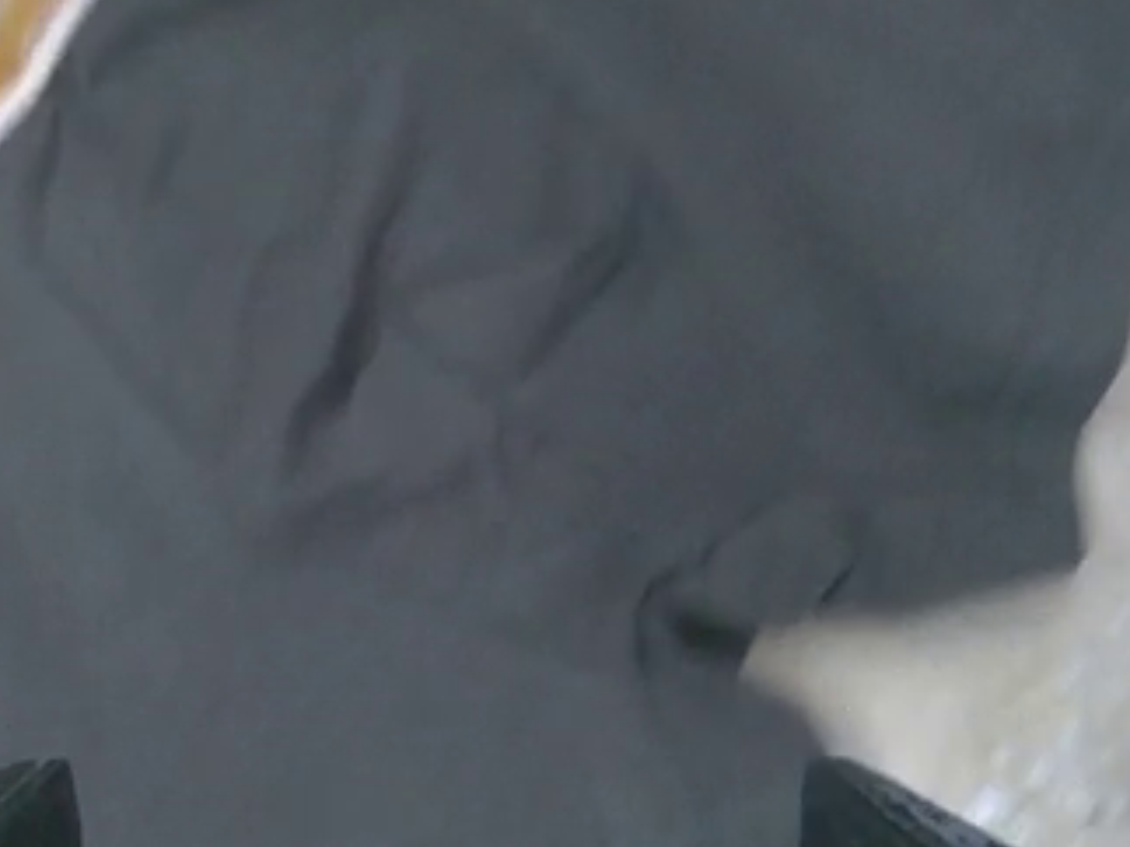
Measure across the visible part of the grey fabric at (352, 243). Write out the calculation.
Physical span ≈ 17.2 cm
Edge pixels: (81, 30), (816, 607)
Span in the image = √((816 - 81)² + (607 - 30)²) = 934 px
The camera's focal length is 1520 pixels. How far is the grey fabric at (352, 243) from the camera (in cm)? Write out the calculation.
Distance = focal length × physical span / span in the image = 1520 × 17.2 / 934 = 28.0 cm
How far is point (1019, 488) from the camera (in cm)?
26.3
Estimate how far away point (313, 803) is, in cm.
28.3
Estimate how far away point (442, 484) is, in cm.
27.8
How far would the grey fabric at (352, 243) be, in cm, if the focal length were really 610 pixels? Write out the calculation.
Distance = focal length × physical span / span in the image = 610 × 17.2 / 934 = 11.2 cm
